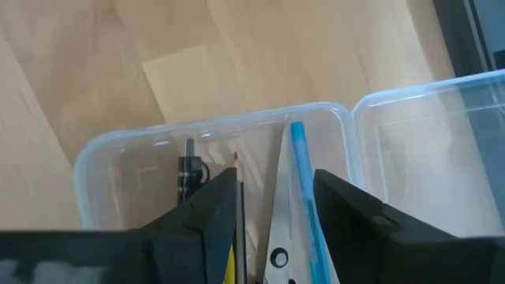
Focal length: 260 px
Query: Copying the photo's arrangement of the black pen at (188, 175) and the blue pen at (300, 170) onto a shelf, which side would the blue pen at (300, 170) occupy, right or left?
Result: right
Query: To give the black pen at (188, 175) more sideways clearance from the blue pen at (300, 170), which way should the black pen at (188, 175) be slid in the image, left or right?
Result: left
